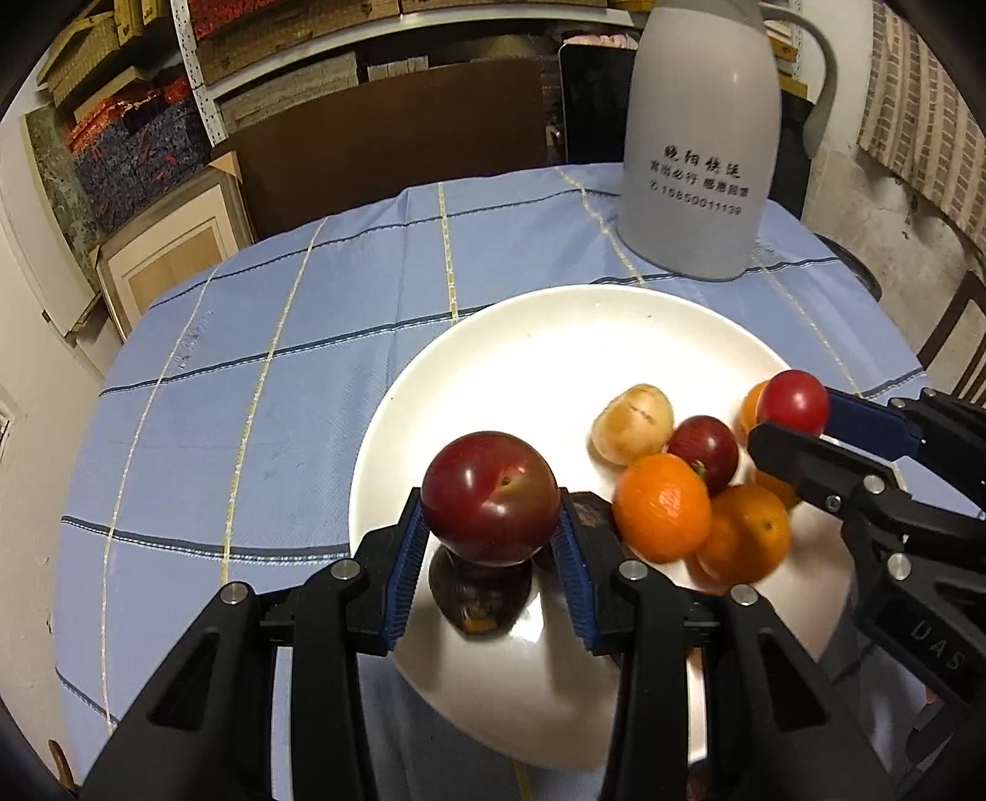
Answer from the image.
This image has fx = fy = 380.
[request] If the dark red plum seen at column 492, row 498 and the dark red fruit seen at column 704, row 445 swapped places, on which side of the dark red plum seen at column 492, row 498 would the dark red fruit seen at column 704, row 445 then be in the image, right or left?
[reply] left
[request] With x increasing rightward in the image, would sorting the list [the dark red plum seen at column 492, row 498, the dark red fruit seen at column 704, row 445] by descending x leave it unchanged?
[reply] no
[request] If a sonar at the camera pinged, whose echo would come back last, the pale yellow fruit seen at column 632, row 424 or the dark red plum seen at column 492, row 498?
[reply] the pale yellow fruit
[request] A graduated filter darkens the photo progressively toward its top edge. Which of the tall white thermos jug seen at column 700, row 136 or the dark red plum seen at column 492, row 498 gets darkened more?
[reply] the tall white thermos jug
